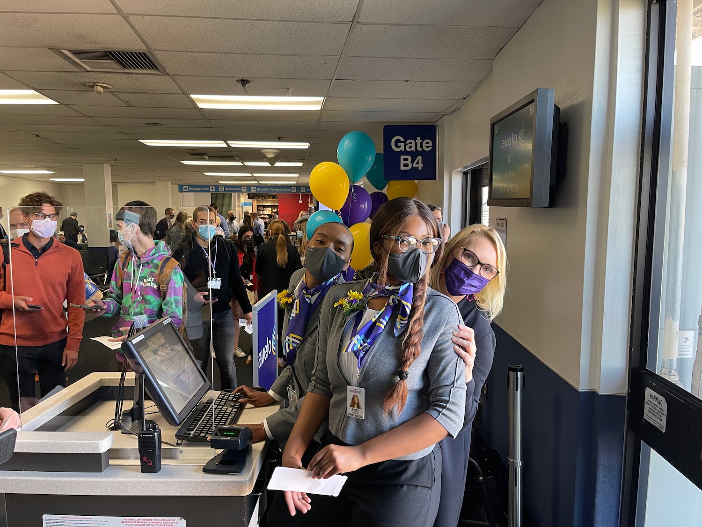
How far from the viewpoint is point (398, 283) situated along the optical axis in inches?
52.1

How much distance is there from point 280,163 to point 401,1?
831cm

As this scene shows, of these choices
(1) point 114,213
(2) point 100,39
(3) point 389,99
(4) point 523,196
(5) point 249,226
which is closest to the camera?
(1) point 114,213

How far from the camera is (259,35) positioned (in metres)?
2.78

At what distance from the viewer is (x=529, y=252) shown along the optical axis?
255 cm

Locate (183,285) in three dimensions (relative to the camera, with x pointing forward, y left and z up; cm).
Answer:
(161, 55, -7)

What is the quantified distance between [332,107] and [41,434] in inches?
152

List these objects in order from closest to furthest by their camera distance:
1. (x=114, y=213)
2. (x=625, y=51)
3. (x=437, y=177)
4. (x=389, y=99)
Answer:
(x=114, y=213)
(x=625, y=51)
(x=389, y=99)
(x=437, y=177)

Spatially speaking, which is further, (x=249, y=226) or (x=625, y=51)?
(x=249, y=226)

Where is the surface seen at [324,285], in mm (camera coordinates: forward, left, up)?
(1918, 106, -88)

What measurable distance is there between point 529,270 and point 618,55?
1085 mm

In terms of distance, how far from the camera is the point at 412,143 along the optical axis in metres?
4.97

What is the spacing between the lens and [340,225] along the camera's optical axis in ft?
6.89

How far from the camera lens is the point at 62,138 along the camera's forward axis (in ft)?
22.3

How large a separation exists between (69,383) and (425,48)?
254 centimetres

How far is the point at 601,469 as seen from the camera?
1927 millimetres

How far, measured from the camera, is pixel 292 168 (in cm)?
1170

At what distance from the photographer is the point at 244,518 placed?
1400 millimetres

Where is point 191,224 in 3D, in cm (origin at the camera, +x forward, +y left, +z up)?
(163, 53, 13)

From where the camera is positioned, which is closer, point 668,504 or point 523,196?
point 668,504

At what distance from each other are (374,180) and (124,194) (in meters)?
15.5

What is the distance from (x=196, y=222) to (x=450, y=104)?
3.38 metres

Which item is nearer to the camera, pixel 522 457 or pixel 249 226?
pixel 522 457
